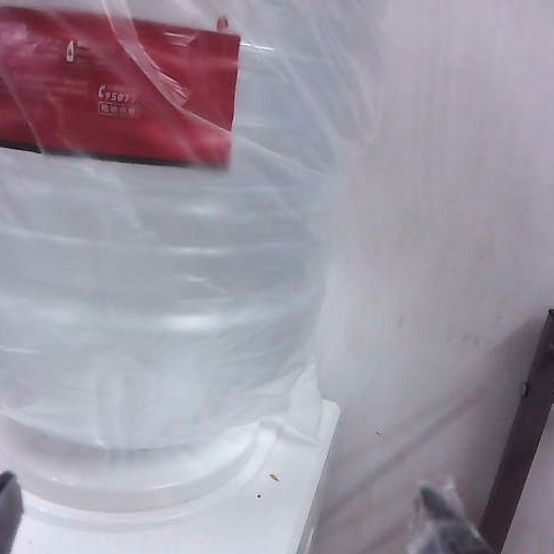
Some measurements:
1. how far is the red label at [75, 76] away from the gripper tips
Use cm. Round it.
18 cm
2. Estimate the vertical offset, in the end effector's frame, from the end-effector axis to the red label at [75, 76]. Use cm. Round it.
4 cm up
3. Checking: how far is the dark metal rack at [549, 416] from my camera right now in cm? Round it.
43 cm
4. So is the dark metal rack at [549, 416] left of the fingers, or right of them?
right
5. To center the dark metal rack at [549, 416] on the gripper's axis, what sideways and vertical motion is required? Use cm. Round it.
24 cm to the right, 24 cm down
